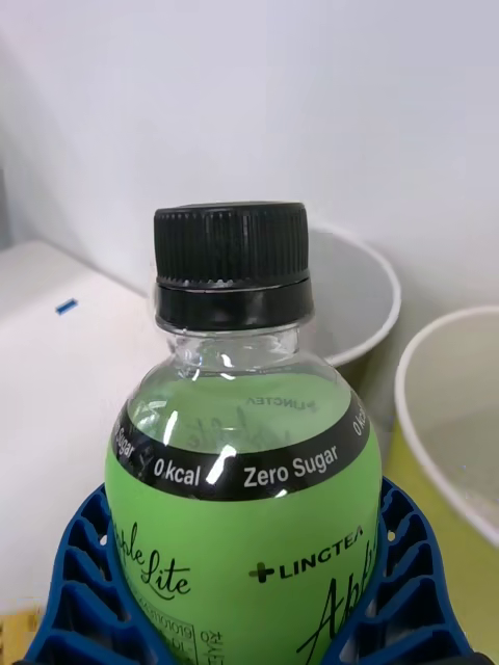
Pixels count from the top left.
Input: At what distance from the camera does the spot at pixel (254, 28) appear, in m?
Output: 0.340 metres
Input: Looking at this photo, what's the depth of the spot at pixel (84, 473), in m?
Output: 0.458 metres
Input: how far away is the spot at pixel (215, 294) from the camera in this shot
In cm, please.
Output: 8.3 centimetres
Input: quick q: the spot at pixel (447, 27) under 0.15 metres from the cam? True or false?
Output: False
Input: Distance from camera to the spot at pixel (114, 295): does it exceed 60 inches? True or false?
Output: False
